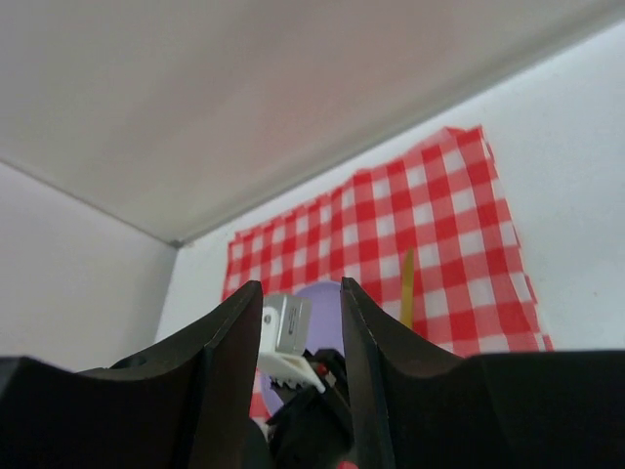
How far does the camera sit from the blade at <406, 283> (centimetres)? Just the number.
48.5
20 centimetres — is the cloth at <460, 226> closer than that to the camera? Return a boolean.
False
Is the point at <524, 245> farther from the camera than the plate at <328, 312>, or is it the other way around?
plate at <328, 312>
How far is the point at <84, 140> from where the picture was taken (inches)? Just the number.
28.1
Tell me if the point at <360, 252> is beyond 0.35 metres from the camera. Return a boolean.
True
